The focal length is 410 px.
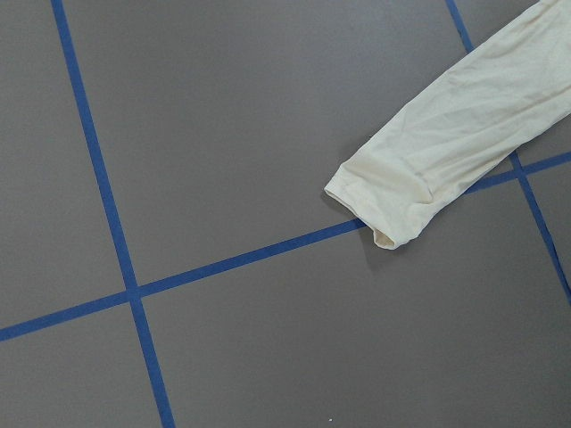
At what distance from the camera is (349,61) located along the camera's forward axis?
42.9 cm

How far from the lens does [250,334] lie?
36.8 cm

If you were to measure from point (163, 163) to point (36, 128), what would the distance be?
118 mm

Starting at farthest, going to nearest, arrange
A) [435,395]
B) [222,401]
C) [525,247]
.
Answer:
1. [525,247]
2. [435,395]
3. [222,401]

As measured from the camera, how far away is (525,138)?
0.429 m

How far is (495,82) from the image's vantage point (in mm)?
442

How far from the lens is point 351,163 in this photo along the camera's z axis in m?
0.402

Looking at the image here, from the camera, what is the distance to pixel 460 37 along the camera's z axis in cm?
45.1

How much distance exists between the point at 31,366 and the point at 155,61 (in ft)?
0.963

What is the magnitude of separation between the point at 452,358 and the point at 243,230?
0.753ft

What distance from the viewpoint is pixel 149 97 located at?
1.296ft

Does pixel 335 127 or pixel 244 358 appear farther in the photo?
pixel 335 127

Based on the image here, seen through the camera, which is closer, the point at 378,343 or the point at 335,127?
the point at 378,343

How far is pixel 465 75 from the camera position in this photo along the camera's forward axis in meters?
0.438

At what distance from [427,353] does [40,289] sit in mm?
349

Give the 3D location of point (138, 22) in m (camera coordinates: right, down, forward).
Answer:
(-0.145, -0.191, 0.407)

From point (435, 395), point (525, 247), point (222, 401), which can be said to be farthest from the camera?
point (525, 247)

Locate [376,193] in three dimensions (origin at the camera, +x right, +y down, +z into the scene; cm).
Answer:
(8.8, -2.3, 40.0)

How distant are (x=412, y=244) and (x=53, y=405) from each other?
0.345 metres

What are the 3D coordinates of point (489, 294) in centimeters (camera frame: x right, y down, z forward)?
(19.8, 7.6, 40.3)

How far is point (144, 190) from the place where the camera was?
37.9cm

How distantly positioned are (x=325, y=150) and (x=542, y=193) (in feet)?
0.763

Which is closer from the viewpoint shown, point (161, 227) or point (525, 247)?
point (161, 227)
